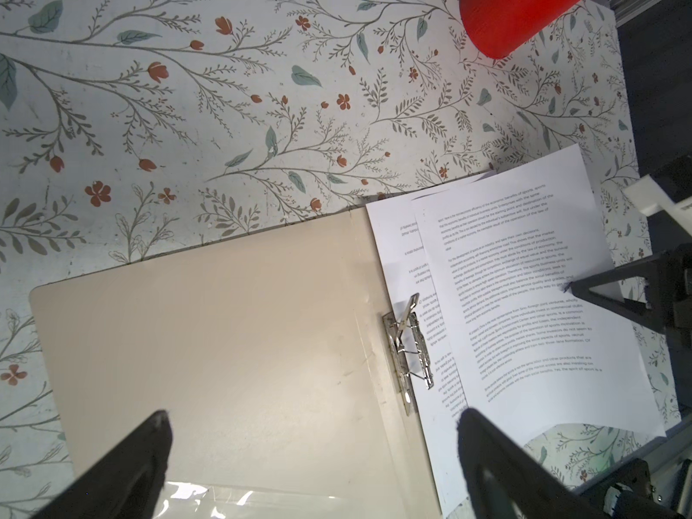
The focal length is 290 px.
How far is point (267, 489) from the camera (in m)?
0.24
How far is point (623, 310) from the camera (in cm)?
29.3
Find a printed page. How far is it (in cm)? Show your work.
Pixel: (545, 354)
Endpoints: (494, 176), (567, 422)
Size in the image = √((567 - 494)² + (422 - 176)²) = 257 px
Physical size ≈ 29.6 cm
Depth = focal length · physical size / size in the image = 290 · 29.6 / 257 = 33.4 cm
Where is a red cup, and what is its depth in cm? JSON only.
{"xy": [499, 22], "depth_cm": 35.5}
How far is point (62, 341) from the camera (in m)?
0.20
